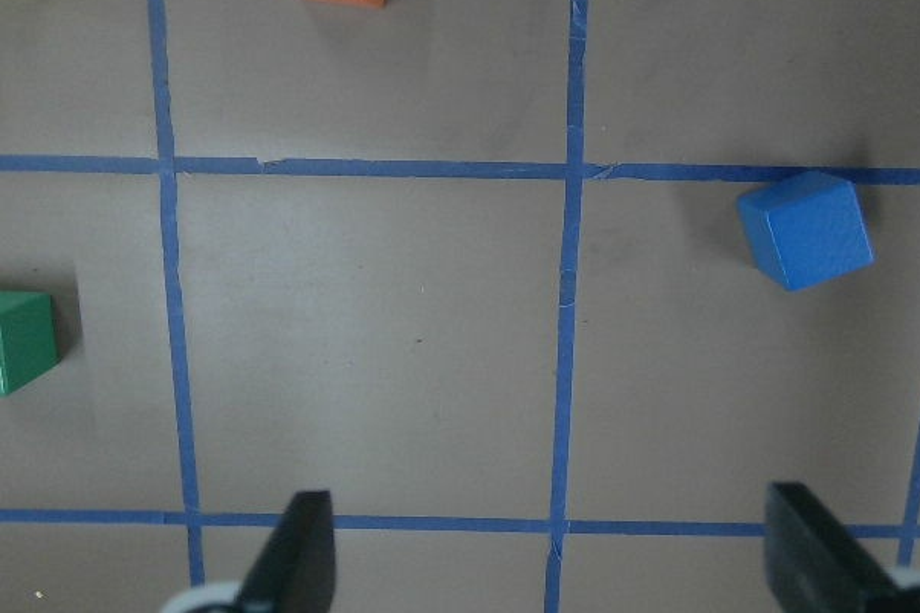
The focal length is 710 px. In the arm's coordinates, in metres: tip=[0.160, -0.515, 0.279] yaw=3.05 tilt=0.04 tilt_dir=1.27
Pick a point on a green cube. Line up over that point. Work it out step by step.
Green cube: at (28, 352)
Spot straight below the gripper: (516, 272)
Gap right in the image ≈ -0.293 m
Gap up in the image ≈ -0.039 m
Image right, in the arm's axes = (cos(yaw), sin(yaw)) = (cos(3.05), sin(3.05)) = (-0.996, 0.091)
Image up, in the arm's axes = (-sin(yaw), cos(yaw)) = (-0.091, -0.996)
Move = gap right * image right + gap up * image up = -0.293 * (-0.996, 0.091) + (-0.039) * (-0.091, -0.996) = (0.295, 0.012) m
New position = tip + move = (0.160, -0.515) + (0.295, 0.012) = (0.455, -0.503) m
Distance to move = sqrt(0.295^2 + 0.012^2) = 0.295 m
Lined up before the move (within 0.02 m)? 0.295 >= 0.02, so no
